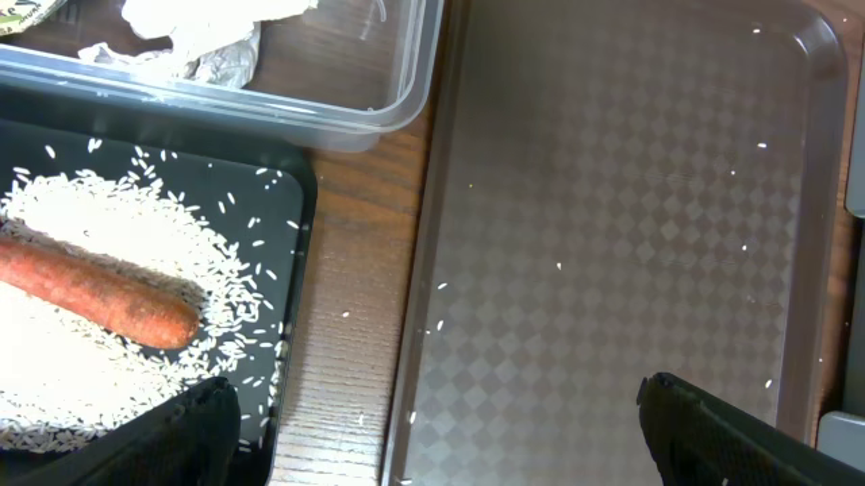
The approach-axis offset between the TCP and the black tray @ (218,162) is 16.9 cm.
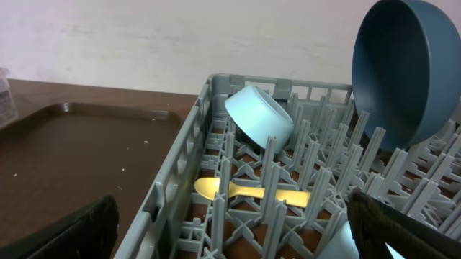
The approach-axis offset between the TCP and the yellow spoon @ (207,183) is 17.1 cm.
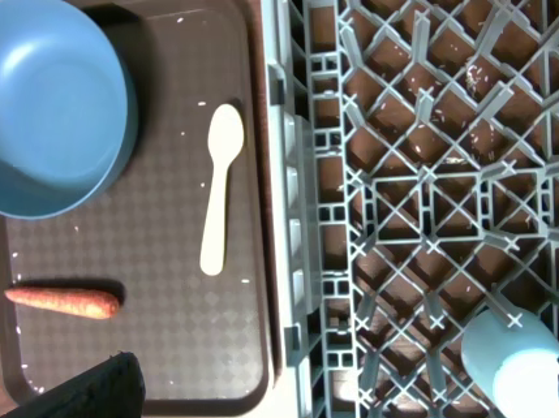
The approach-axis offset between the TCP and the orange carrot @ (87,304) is 27.1 cm.
